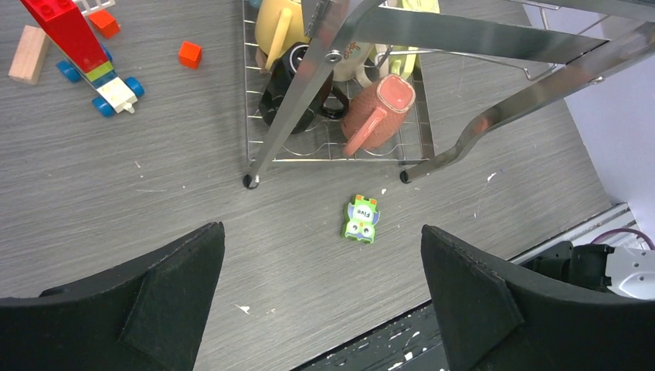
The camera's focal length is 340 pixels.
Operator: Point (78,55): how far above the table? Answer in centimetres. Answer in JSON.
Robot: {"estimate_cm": 10.0}
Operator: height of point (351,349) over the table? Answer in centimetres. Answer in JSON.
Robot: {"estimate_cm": 0.0}
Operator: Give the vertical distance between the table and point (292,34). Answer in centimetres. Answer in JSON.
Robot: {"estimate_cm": 11.5}
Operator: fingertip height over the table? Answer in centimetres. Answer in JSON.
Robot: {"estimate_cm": 35.2}
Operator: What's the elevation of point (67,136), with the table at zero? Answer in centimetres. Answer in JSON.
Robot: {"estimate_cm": 0.0}
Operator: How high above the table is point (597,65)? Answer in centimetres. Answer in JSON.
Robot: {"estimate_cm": 35.9}
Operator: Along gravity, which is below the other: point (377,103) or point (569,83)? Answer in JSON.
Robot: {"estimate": "point (377,103)"}
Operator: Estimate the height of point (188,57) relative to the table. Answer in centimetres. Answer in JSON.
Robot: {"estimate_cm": 2.3}
